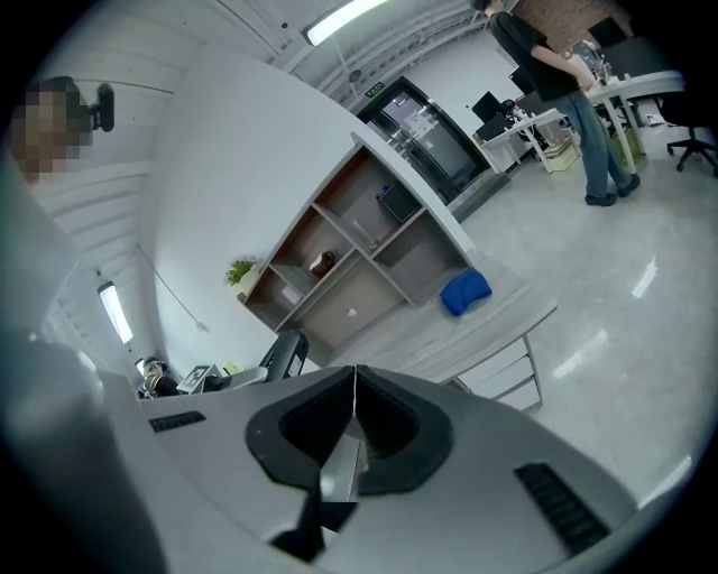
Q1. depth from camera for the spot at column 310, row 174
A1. 617 mm

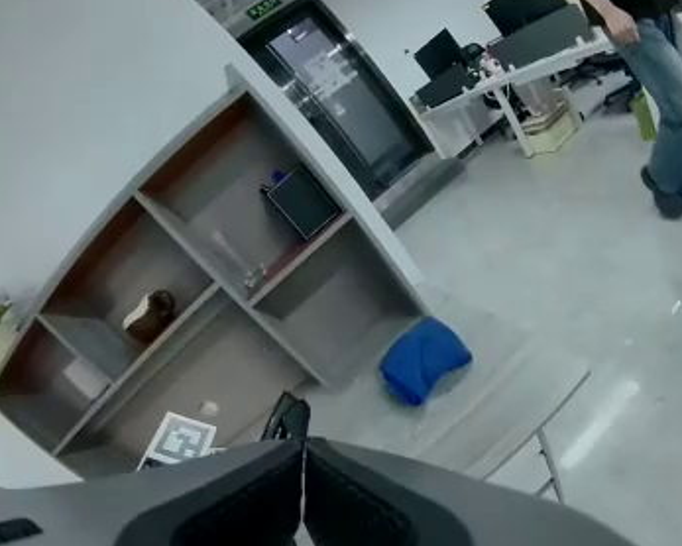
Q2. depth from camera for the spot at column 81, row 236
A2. 493 mm

